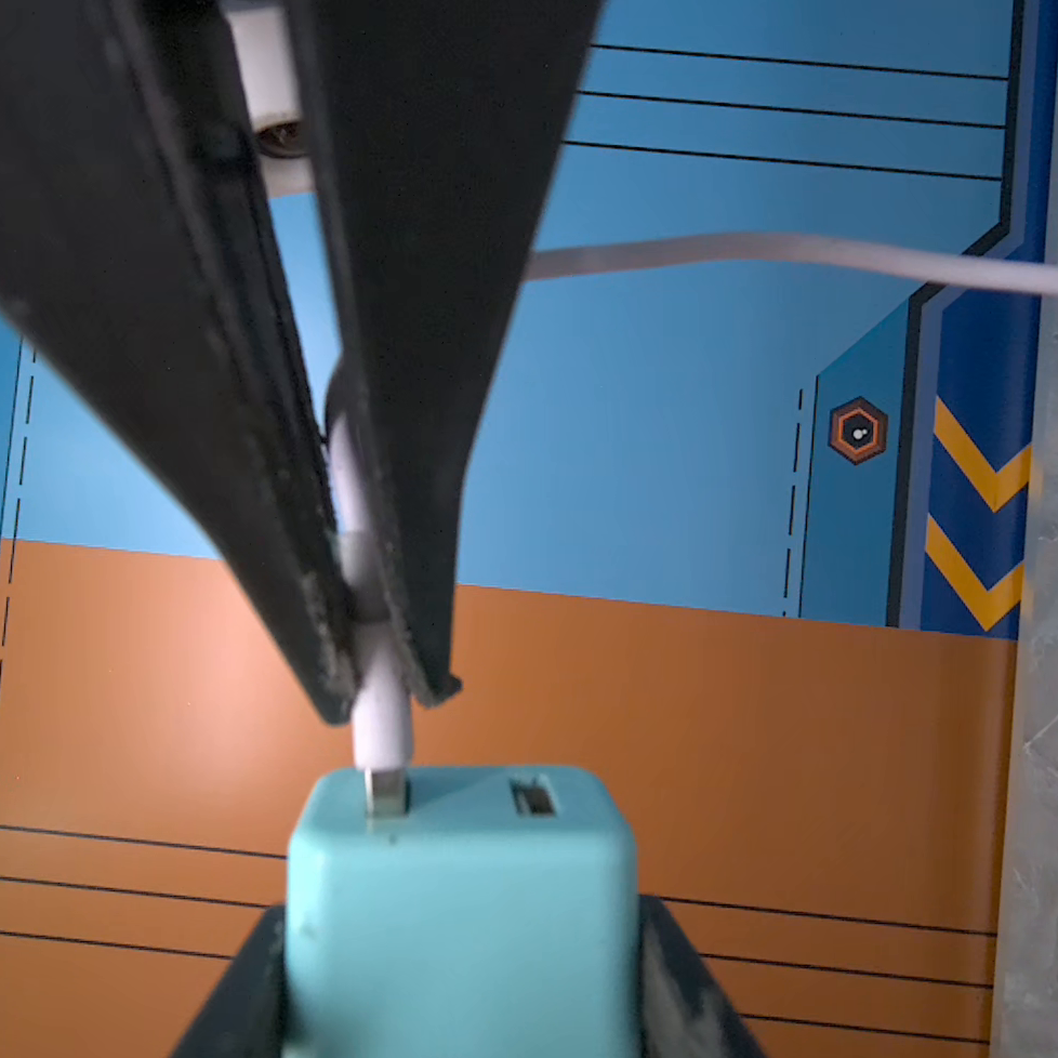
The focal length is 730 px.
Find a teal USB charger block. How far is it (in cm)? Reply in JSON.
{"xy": [464, 1007], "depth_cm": 7.6}
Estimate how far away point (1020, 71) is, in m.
0.54
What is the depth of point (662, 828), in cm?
53.8
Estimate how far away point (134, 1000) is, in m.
0.54
